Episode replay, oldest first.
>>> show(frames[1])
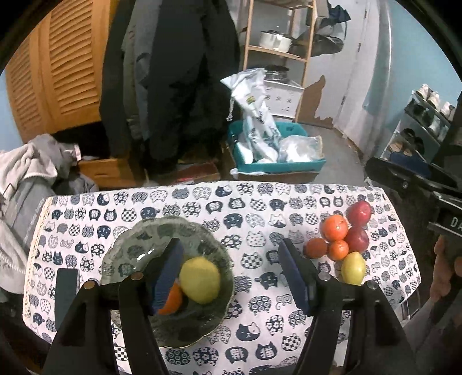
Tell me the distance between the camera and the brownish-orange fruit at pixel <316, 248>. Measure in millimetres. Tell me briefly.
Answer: It's roughly 325 mm from the lens.
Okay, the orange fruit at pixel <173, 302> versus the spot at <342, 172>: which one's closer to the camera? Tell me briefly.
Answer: Closer: the orange fruit at pixel <173, 302>
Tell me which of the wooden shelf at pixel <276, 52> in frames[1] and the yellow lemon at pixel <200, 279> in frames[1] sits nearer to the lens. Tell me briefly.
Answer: The yellow lemon sits closer.
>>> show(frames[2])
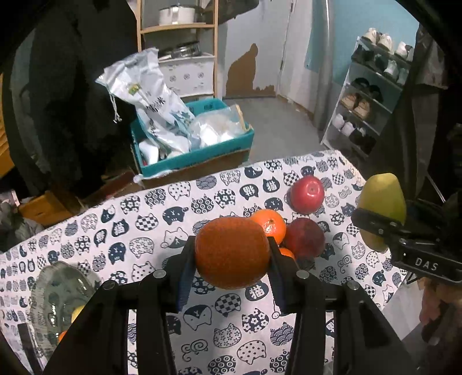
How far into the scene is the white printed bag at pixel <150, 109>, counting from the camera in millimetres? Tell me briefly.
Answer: 393 mm.
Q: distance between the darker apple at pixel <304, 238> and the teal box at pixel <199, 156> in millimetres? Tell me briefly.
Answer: That's roughly 336 mm.
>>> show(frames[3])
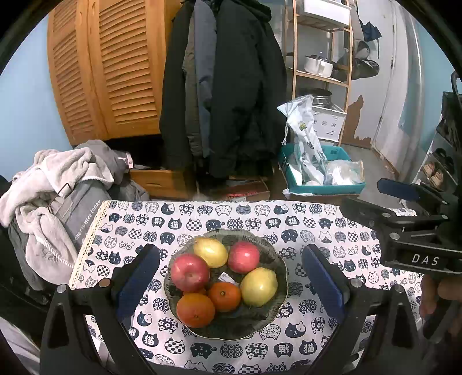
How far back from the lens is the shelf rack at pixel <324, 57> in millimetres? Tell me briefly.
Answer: About 541 mm from the camera.
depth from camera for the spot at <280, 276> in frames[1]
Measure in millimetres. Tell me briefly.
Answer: 306 mm, roughly.
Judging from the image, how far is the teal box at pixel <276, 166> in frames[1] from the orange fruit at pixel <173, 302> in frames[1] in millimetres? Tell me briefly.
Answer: It's about 488 mm.
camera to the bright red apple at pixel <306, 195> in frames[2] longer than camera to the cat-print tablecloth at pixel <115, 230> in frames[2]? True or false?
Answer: true
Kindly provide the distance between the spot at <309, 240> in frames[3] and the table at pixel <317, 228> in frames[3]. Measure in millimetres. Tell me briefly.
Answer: Just about 56 mm.
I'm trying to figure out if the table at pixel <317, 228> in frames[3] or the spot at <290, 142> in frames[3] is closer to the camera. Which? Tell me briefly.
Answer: Should be the table at pixel <317, 228> in frames[3].
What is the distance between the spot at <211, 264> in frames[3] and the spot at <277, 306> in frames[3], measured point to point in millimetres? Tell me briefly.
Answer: Somewhere around 157 mm.
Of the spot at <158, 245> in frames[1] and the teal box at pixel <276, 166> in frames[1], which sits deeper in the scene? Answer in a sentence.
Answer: The teal box at pixel <276, 166> in frames[1] is the farther one.
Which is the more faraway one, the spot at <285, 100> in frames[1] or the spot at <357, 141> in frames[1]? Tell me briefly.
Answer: The spot at <357, 141> in frames[1], I'd say.
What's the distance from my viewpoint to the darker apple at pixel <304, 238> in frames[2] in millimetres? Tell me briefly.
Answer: Maybe 253 mm.
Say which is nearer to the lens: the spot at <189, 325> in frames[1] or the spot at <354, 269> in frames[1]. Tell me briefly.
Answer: The spot at <189, 325> in frames[1].
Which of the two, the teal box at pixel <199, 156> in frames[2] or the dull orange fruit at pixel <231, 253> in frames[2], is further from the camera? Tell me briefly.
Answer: The teal box sits farther back.
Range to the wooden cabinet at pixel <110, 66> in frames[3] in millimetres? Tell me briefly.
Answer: 460 mm or so.
